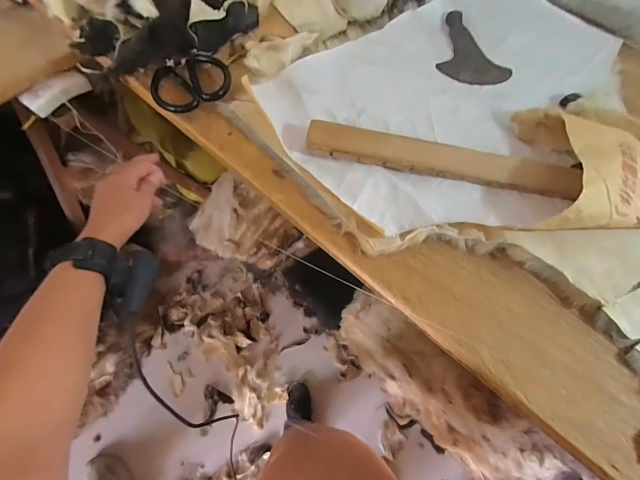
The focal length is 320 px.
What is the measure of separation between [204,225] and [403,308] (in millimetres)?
812

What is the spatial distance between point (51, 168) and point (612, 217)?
3.789 feet

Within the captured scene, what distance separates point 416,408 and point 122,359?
0.98 metres

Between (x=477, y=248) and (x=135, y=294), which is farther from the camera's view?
(x=135, y=294)

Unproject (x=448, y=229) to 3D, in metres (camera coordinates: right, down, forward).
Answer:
(0.147, -0.012, 0.369)

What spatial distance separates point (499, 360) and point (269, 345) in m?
0.94

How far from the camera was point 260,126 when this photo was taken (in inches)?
16.59

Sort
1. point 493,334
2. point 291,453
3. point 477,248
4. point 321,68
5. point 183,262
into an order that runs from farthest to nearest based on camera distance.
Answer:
point 183,262 > point 291,453 > point 321,68 > point 477,248 > point 493,334

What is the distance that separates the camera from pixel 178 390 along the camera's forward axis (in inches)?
42.94

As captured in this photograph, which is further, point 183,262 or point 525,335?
point 183,262

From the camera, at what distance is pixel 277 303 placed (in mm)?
1220

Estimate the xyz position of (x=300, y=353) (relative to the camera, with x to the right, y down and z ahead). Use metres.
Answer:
(-0.070, 0.403, 1.149)

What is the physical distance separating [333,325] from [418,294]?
2.772ft

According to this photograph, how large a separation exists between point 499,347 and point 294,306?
93.5cm

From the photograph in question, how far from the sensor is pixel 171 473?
1.00 m

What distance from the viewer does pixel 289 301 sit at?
1.22 meters

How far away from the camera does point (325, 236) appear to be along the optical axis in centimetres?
37.6

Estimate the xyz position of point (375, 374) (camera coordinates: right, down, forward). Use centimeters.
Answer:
(18.8, 45.8, 110.2)

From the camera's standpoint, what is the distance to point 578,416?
0.30m

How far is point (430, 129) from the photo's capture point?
0.44m

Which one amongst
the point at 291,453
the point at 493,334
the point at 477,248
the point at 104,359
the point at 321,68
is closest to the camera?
the point at 493,334

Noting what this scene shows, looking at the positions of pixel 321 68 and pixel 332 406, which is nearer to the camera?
pixel 321 68

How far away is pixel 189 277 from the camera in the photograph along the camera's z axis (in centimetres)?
124.8
